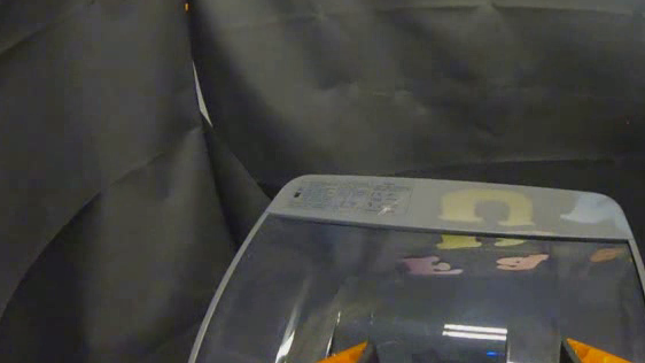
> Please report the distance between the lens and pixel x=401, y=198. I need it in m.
0.383 metres
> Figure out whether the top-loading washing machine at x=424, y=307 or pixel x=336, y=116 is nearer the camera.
the top-loading washing machine at x=424, y=307
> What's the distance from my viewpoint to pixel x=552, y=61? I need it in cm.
59.1 centimetres
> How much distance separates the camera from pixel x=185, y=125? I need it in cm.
68.5 centimetres
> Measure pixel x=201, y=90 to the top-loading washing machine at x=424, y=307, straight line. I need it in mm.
651 millimetres
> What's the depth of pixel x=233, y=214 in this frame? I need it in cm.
81.3 centimetres
